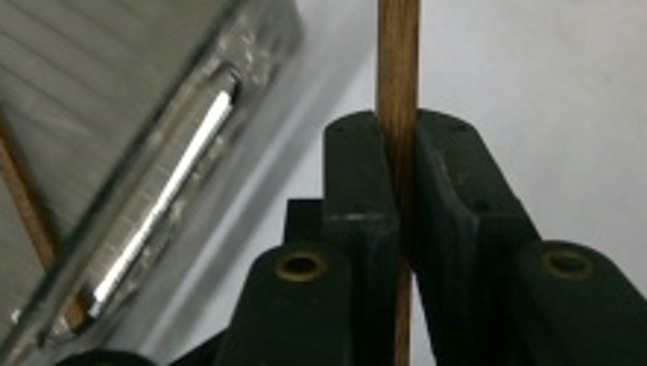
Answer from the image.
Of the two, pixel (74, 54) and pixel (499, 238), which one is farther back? pixel (74, 54)
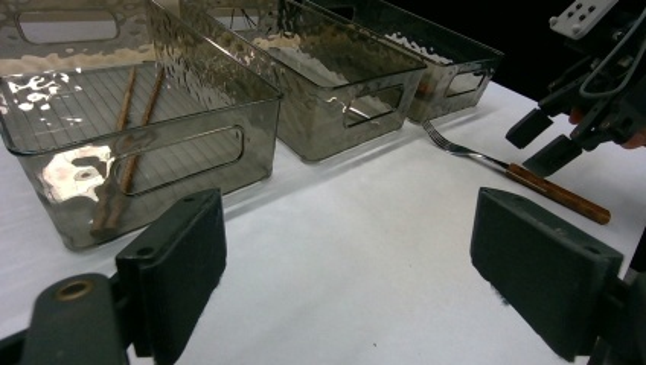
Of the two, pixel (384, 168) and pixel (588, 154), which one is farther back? pixel (588, 154)
